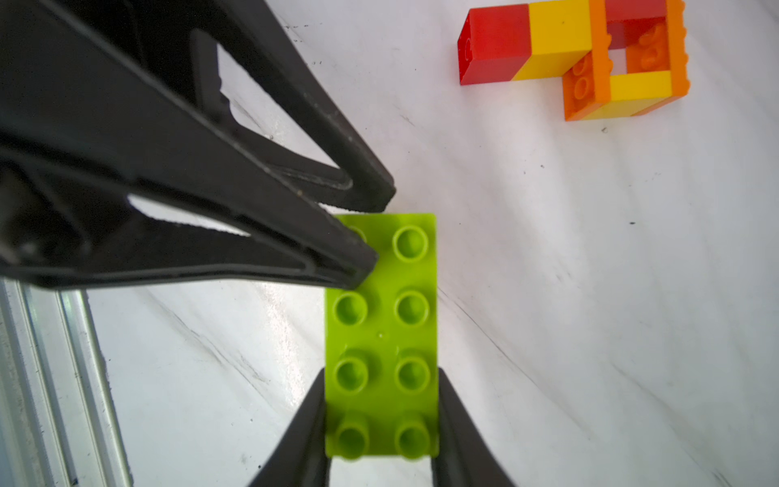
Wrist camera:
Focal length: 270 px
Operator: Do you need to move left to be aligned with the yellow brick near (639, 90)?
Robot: No.
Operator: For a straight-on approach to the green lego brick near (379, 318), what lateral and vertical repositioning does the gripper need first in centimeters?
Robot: Left 0.1 cm and up 3.4 cm.
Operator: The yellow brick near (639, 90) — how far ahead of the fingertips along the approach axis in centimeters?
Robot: Roughly 13.2 cm.
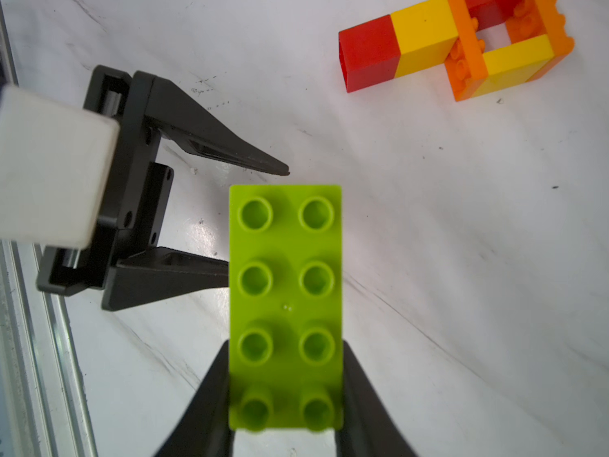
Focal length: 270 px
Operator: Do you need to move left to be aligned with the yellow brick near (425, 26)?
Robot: No.
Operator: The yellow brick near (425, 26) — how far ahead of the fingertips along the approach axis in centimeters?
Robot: Roughly 16.4 cm.
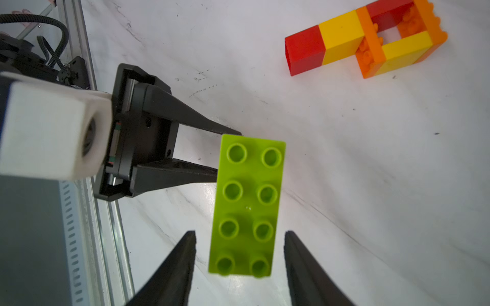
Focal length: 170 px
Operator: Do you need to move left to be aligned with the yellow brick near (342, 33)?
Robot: No.
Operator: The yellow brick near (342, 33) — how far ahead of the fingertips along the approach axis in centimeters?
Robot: Roughly 15.6 cm.
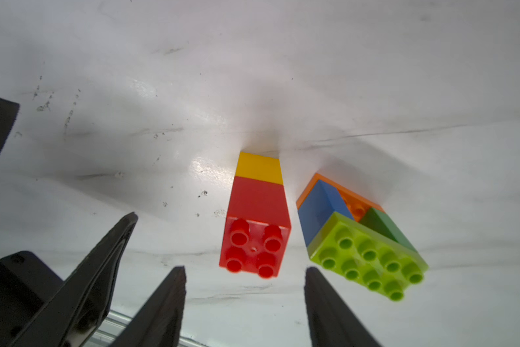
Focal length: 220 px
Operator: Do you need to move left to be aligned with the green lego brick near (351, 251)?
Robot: No.
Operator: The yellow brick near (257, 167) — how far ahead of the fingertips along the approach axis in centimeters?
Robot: Roughly 7.0 cm.
